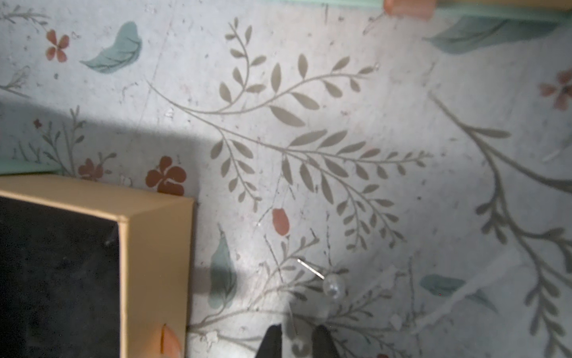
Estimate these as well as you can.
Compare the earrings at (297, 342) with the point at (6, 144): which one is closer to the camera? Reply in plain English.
Of the earrings at (297, 342) and the point at (6, 144), the camera is closer to the earrings at (297, 342).
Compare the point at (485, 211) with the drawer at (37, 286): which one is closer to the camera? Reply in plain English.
Of the point at (485, 211) and the drawer at (37, 286), the camera is closer to the point at (485, 211).
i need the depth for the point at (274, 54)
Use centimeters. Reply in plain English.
Looking through the camera, the point at (274, 54) is about 9.4 cm away.
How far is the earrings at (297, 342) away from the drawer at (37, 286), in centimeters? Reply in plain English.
The vector from the earrings at (297, 342) to the drawer at (37, 286) has a length of 9.8 cm.
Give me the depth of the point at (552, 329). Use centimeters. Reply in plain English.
From the viewpoint of this photo, the point at (552, 329) is 7.9 cm away.
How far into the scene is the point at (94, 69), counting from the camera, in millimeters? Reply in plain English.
The point at (94, 69) lies at roughly 112 mm from the camera.
